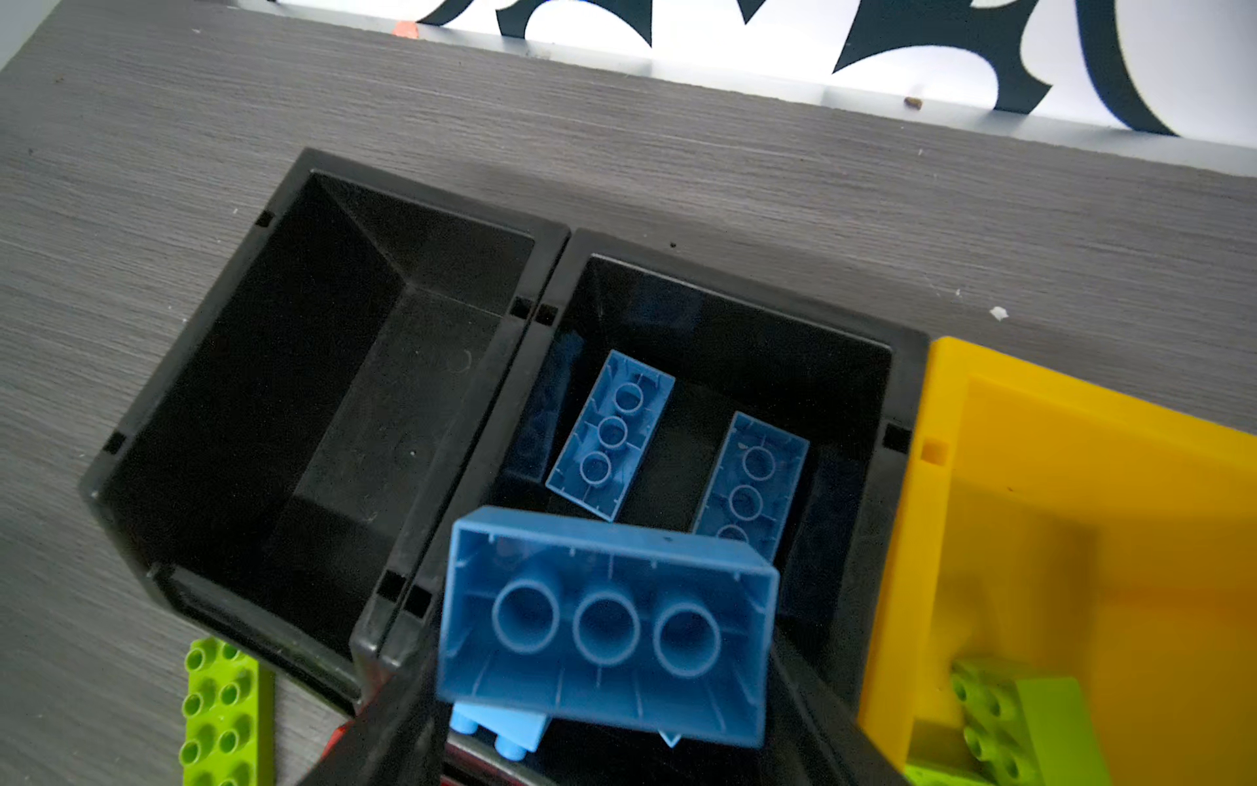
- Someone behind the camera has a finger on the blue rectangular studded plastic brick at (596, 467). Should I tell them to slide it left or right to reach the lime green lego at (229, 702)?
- left
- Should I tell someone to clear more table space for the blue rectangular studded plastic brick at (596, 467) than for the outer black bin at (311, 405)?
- no
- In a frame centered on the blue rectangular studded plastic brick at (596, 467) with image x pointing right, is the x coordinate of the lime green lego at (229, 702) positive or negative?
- negative
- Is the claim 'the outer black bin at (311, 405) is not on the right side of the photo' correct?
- yes
